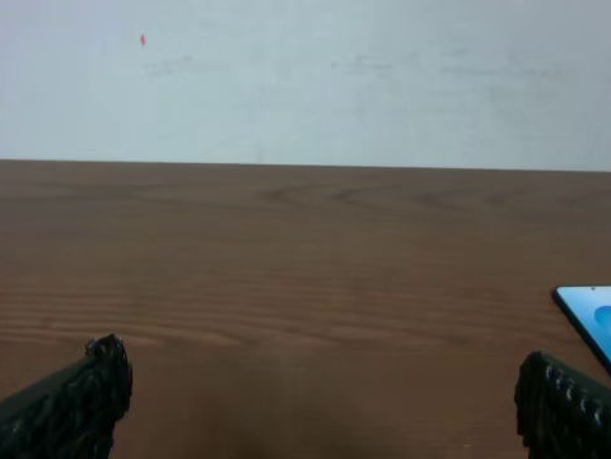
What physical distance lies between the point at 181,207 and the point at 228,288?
17.0 centimetres

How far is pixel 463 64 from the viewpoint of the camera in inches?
21.20

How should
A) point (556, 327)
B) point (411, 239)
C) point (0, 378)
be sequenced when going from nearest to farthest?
1. point (0, 378)
2. point (556, 327)
3. point (411, 239)

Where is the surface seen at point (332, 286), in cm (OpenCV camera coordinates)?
(2.6, 5.2, 37.9)

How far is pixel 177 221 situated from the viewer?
47.3 centimetres

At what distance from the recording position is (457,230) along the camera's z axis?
0.463 m

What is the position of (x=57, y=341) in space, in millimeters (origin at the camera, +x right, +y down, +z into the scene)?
(-188, 85, 321)

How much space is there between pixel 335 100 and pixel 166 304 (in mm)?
357

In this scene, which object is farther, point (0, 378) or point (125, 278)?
point (125, 278)

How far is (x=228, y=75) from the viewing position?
0.553m

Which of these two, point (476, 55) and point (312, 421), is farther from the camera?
point (476, 55)

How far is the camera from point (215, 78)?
1.823 feet

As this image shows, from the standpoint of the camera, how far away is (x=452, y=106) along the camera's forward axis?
0.567 meters

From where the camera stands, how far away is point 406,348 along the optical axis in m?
0.315

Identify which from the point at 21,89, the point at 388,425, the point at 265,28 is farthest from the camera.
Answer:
the point at 21,89

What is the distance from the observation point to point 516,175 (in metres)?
0.600

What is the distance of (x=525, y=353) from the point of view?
31.0cm

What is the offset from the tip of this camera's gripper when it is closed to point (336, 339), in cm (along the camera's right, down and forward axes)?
(2.1, 5.2, 22.7)

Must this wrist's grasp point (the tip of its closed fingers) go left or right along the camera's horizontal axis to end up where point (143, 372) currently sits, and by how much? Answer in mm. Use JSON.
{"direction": "left", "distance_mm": 117}

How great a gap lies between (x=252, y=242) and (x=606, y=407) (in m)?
0.387

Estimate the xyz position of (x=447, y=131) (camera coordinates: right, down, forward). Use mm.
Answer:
(204, -140, 585)

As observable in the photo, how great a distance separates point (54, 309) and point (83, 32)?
37.1 centimetres

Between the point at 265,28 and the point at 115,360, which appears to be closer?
the point at 115,360

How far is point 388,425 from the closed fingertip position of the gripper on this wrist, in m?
0.196

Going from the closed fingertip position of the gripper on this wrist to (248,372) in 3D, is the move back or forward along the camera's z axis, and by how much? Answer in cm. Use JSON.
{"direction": "forward", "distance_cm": 20.1}

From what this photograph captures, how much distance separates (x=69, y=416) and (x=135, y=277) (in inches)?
12.85

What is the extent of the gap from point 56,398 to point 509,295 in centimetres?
37.4
